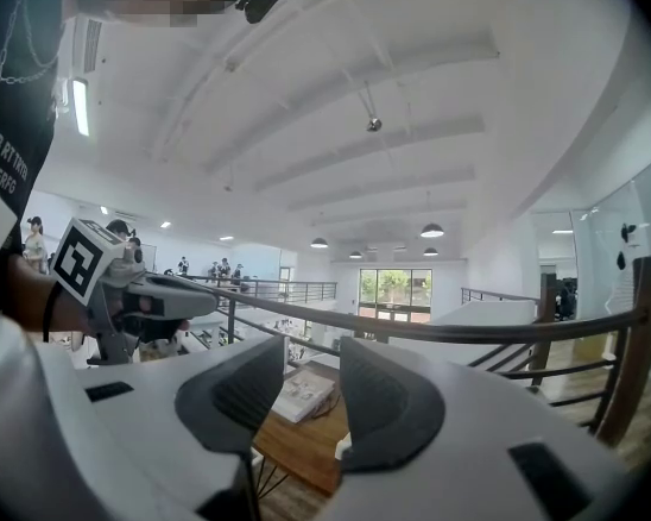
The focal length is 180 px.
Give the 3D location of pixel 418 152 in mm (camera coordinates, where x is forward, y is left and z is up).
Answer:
(3262, -2036, 2248)

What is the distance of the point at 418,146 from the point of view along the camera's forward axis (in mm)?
3078

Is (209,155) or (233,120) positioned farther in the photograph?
(209,155)

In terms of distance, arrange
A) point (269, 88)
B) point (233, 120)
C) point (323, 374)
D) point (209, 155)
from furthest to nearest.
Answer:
1. point (209, 155)
2. point (233, 120)
3. point (269, 88)
4. point (323, 374)

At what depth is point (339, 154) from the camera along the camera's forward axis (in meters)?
3.612

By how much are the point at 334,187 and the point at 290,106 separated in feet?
9.608

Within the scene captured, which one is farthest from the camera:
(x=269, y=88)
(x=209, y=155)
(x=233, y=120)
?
(x=209, y=155)

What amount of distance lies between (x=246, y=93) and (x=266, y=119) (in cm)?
62.6

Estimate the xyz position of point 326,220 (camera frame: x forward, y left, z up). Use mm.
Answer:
(6675, -34, 1505)

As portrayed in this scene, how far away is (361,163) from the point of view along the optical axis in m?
3.858

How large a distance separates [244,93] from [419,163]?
3855 mm

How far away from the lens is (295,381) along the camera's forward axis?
0.733 m

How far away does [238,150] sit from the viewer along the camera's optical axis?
122.38 inches

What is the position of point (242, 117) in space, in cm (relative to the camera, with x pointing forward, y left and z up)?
(239.1, 140.7, 250.9)

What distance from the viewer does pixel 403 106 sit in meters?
2.227

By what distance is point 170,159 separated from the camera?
9.409 feet

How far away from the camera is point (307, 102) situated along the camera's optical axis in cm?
217.2

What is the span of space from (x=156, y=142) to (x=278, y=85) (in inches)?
107.73

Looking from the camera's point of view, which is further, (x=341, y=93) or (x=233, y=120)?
(x=233, y=120)

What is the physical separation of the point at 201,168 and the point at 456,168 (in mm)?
6512

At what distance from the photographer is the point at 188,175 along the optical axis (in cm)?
372.6

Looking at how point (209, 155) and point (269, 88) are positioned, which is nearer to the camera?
point (269, 88)

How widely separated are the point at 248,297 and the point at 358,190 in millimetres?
4581
